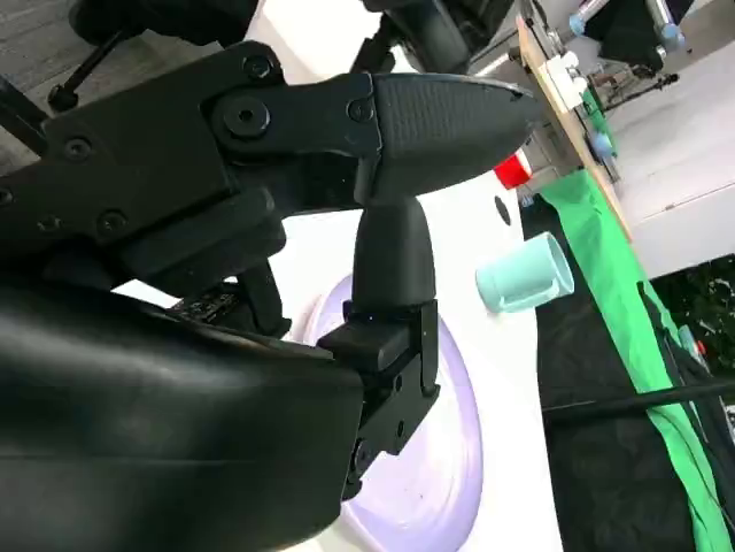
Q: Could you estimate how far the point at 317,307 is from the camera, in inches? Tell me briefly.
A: The depth is 11.3 inches.
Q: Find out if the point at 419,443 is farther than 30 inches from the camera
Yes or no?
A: No.
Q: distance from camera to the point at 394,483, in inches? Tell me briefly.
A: About 11.3 inches.
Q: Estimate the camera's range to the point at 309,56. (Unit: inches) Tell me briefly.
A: Roughly 17.1 inches from the viewpoint.
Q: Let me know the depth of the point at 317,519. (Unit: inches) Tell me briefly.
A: 3.0 inches.
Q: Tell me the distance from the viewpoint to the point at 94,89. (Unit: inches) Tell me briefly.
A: 37.8 inches or so.
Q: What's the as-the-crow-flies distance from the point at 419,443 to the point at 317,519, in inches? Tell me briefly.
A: About 10.3 inches, straight-line.
